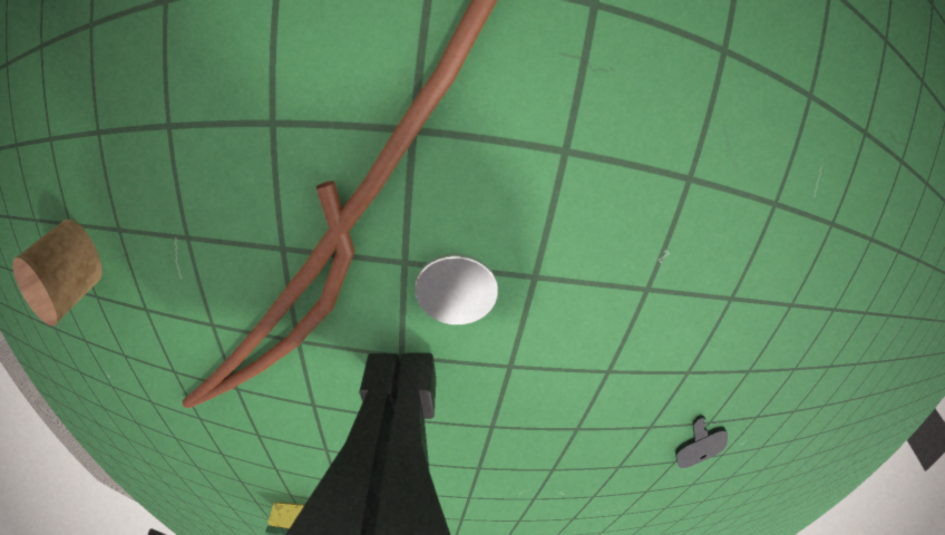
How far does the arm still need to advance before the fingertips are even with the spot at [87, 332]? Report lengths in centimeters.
0.6
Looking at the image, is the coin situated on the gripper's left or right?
right
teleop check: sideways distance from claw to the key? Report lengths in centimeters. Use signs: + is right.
13.0
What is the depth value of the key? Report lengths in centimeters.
14.7
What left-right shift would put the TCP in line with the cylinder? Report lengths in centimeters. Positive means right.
-11.8
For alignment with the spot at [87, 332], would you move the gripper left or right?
left
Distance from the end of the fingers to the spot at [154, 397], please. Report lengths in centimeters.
14.3
